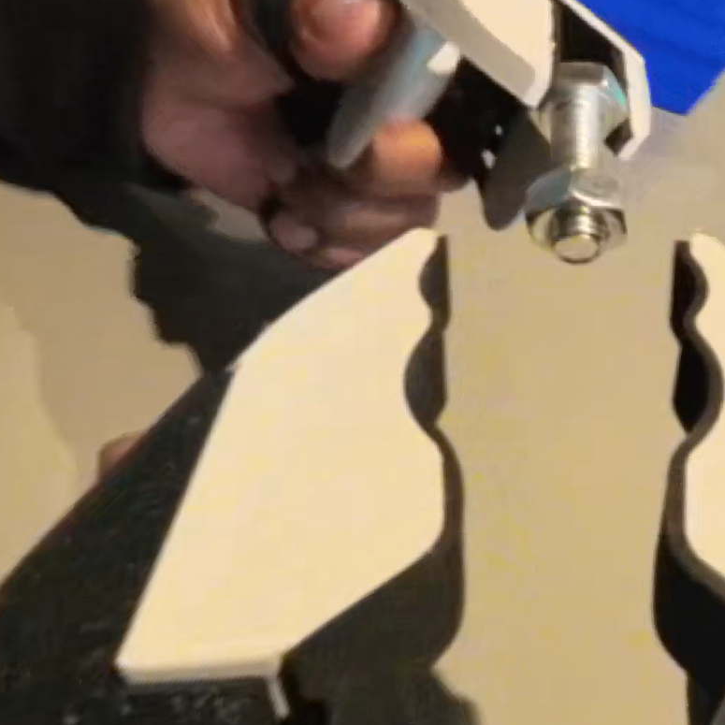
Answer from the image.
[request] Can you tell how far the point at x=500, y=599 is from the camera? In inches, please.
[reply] 9.2 inches
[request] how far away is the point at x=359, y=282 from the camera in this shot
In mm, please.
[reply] 110 millimetres
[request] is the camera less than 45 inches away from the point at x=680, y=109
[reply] yes
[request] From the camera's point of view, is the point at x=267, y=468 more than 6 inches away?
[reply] no
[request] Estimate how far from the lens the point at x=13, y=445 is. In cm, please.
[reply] 23.0 centimetres
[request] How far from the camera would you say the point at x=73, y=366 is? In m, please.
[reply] 0.250 metres
